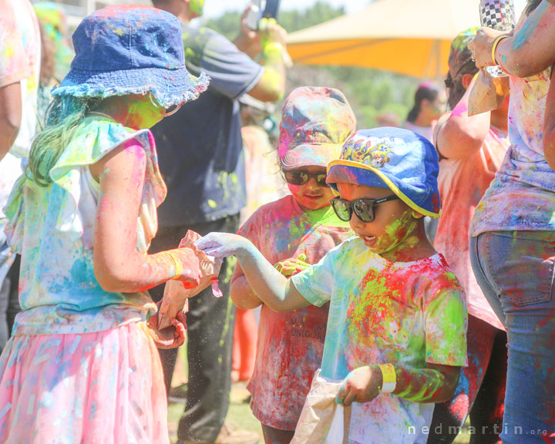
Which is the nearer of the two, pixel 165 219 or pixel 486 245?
pixel 486 245

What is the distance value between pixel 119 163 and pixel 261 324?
3.65 feet

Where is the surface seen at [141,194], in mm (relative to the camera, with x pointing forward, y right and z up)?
(2105, -400, 80)

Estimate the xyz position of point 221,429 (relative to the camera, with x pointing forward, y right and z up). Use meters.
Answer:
(4.05, -0.32, -1.17)

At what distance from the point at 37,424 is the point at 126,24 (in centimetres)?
119

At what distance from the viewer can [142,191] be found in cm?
212

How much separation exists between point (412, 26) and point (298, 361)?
233 inches

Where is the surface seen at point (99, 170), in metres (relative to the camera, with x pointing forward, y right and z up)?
(2.06, -0.51, 0.15)

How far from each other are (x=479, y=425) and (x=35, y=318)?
1.87 meters

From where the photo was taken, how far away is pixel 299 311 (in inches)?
109

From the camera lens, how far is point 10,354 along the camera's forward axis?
2164 millimetres

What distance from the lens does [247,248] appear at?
2.40m

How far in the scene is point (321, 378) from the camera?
83.8 inches

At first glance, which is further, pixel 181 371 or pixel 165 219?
pixel 181 371

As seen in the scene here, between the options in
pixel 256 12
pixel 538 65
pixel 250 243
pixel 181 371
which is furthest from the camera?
pixel 181 371

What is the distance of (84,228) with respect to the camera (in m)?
2.09

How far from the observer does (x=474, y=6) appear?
702 cm

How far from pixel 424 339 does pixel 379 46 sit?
7.13 meters

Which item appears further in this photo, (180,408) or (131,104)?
(180,408)

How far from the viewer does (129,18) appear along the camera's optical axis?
2.17 m

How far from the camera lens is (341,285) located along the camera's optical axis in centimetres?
241

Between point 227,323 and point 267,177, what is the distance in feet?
7.37

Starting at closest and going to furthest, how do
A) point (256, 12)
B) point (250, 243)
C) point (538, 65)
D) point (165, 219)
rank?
point (538, 65), point (250, 243), point (165, 219), point (256, 12)
